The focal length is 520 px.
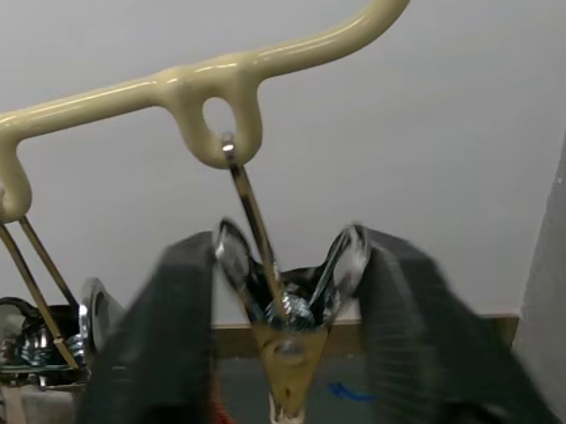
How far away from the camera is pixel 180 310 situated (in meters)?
0.074

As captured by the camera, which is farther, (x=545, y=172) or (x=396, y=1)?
(x=545, y=172)

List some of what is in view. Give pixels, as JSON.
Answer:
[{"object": "metal clip", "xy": [284, 330]}]

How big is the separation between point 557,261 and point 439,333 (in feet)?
2.752

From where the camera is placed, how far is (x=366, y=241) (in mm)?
94

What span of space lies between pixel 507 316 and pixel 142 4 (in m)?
0.844

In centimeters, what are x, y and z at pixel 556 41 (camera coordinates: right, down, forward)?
(35.2, -22.2, 67.9)

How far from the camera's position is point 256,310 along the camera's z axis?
0.106 m

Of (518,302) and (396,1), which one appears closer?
(396,1)

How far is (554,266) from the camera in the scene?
820mm

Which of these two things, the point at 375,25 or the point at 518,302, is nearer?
the point at 375,25

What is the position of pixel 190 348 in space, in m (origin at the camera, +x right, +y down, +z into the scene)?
(-0.012, 0.018, 0.068)

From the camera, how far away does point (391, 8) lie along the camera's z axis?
93mm

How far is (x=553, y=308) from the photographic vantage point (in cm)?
84.0

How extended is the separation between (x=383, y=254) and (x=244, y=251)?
27 millimetres

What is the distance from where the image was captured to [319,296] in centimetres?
10.4

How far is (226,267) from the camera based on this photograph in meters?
0.098

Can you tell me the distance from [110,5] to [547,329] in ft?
2.695
